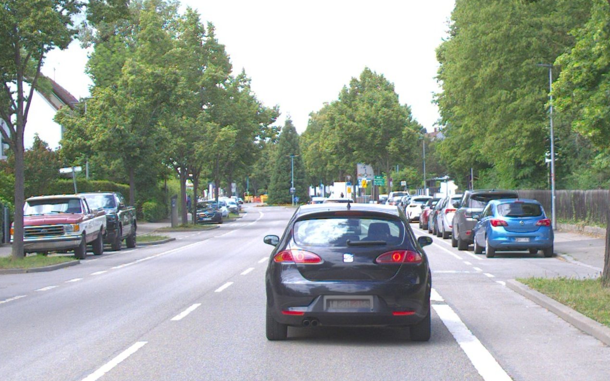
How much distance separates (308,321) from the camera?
52.6 ft

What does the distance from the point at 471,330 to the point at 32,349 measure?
16.7 feet

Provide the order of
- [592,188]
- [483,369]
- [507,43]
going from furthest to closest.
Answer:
[507,43] > [592,188] > [483,369]

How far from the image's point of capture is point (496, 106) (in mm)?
65815

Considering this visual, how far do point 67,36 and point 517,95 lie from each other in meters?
26.8

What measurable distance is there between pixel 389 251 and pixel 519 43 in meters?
48.9

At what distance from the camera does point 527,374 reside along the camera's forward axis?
46.4ft

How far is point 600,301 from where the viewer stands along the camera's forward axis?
22.7 meters

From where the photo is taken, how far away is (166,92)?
208ft

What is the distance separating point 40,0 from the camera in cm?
4198

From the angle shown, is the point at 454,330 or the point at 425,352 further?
the point at 454,330

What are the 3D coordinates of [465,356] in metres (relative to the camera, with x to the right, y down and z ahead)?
(1.54, 1.59, 15.76)

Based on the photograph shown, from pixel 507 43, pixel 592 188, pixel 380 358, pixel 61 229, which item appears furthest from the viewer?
pixel 507 43

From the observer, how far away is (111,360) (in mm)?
15394

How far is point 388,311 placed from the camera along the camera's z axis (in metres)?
16.1

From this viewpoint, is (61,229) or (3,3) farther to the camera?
(61,229)

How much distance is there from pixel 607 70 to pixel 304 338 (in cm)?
2657

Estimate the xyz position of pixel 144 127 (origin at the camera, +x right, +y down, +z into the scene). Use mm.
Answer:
(-6112, -2380, 63215)

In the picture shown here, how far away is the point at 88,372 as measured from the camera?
14.4 m

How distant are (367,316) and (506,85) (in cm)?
5234

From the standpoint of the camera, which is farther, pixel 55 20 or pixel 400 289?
pixel 55 20

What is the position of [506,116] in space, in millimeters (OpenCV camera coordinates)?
(7989, -2913, 65180)

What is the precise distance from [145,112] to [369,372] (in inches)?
1916
